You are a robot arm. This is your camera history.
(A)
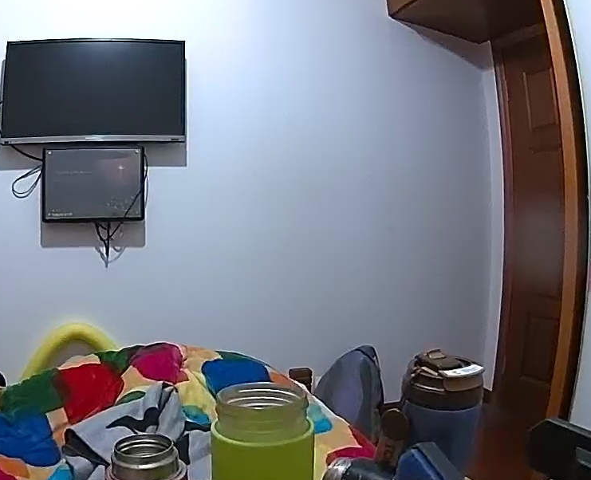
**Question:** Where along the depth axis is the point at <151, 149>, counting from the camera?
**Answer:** approximately 1.92 meters

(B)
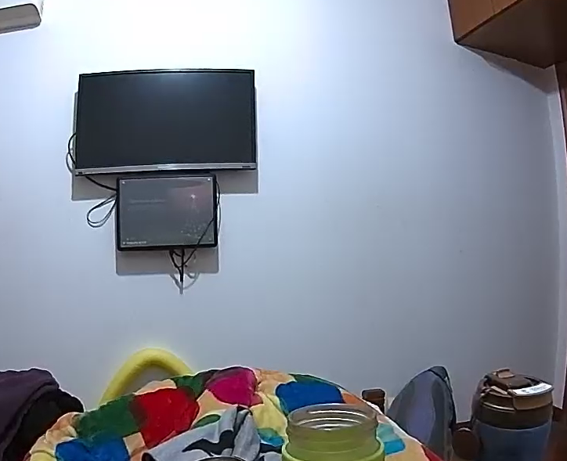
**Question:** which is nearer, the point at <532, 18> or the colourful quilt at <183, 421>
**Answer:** the colourful quilt at <183, 421>

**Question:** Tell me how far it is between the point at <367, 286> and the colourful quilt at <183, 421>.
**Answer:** approximately 1.37 meters

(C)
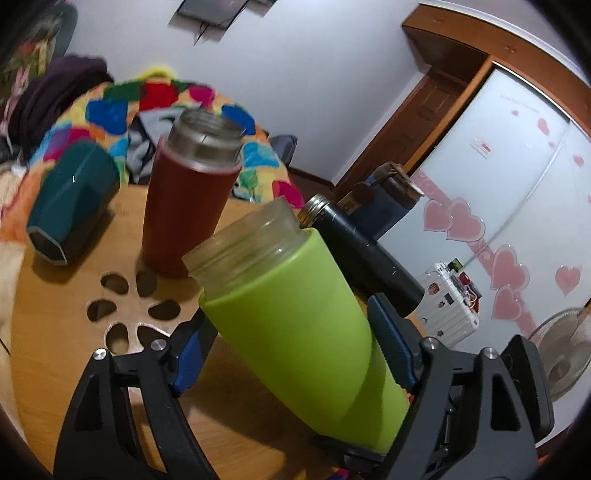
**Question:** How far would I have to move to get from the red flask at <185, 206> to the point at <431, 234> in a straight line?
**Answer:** approximately 1.48 meters

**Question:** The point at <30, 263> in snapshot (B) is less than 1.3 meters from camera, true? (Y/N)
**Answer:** N

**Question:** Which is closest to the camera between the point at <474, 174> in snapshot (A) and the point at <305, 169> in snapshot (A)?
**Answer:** the point at <305, 169> in snapshot (A)

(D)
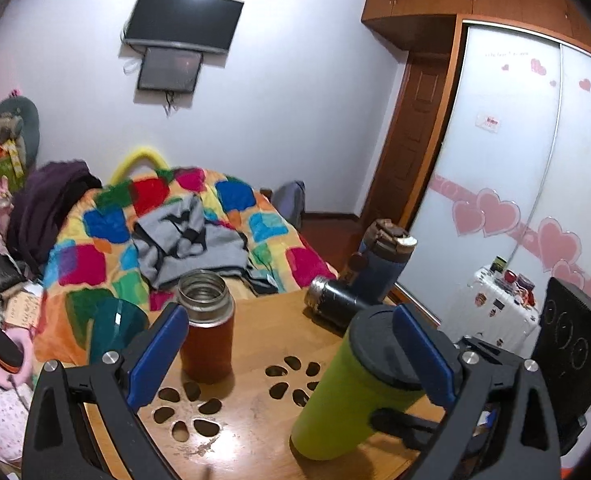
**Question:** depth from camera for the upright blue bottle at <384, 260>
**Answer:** approximately 0.36 meters

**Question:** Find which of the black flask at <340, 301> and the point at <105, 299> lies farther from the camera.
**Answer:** the black flask at <340, 301>

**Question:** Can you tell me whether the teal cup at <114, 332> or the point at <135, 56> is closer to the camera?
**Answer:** the teal cup at <114, 332>

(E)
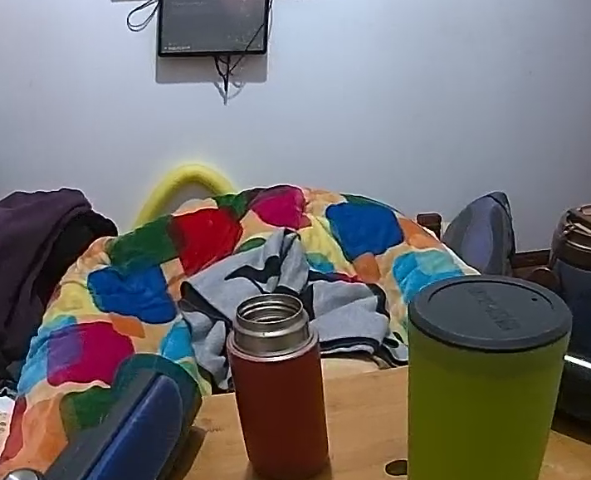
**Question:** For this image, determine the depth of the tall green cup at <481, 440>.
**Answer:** approximately 0.18 meters

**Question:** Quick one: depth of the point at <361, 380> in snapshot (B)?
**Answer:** approximately 2.10 meters

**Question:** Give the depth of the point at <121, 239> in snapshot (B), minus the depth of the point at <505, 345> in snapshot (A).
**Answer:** -0.72 meters

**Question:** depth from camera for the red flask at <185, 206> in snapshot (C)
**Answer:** approximately 0.13 meters

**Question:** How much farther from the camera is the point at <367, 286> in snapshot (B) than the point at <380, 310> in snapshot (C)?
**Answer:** 2.03 meters

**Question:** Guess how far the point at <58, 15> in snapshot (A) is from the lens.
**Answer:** approximately 1.76 meters

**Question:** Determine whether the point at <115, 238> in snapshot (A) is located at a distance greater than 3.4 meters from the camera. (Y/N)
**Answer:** N

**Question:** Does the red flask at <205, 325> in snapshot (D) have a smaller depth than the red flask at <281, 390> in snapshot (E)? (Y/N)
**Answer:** Y

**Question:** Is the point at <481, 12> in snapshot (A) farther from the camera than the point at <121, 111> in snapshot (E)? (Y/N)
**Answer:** Y

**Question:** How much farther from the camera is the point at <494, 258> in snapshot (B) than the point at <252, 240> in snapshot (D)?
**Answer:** 1.47 meters

